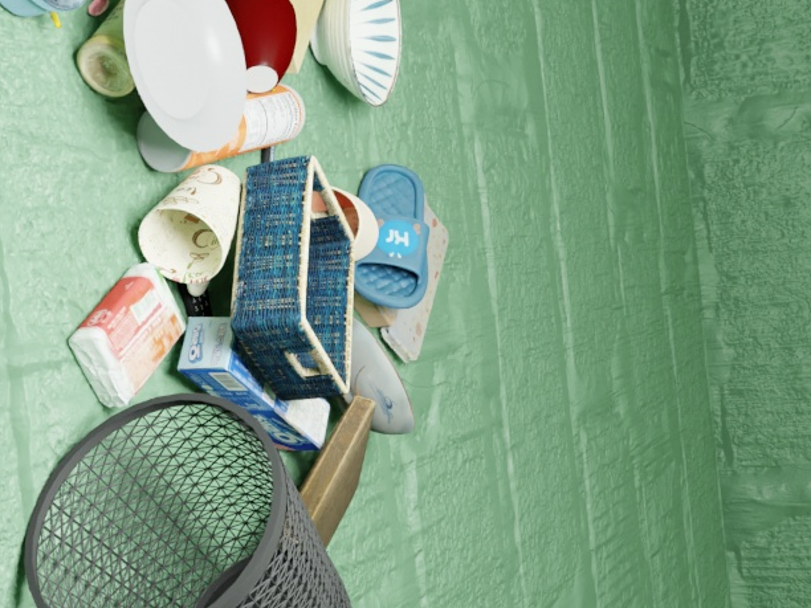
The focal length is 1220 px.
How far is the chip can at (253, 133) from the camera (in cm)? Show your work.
Opposite edges: (137, 146), (305, 112)
Actual span across the line of sight ≈ 16.8 cm
Apparent span = sqrt((305 - 137)^2 + (146 - 112)^2) = 171 px
Distance from the camera = focal length * actual span / apparent span = 1220 * 16.8 / 171 = 119.9 cm
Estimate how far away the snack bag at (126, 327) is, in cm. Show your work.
Opposite edges: (169, 285), (88, 382)
Actual span across the line of sight ≈ 11.0 cm
Apparent span = sqrt((169 - 88)^2 + (382 - 285)^2) = 126 px
Distance from the camera = focal length * actual span / apparent span = 1220 * 11.0 / 126 = 106.5 cm
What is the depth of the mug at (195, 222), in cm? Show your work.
Opposite edges: (236, 175), (159, 272)
Actual span across the line of sight ≈ 11.5 cm
Apparent span = sqrt((236 - 159)^2 + (272 - 175)^2) = 124 px
Distance from the camera = focal length * actual span / apparent span = 1220 * 11.5 / 124 = 113.1 cm
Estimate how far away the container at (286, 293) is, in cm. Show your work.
Opposite edges: (298, 156), (291, 399)
Actual span across the line of sight ≈ 22.7 cm
Apparent span = sqrt((298 - 291)^2 + (399 - 156)^2) = 243 px
Distance from the camera = focal length * actual span / apparent span = 1220 * 22.7 / 243 = 114.0 cm
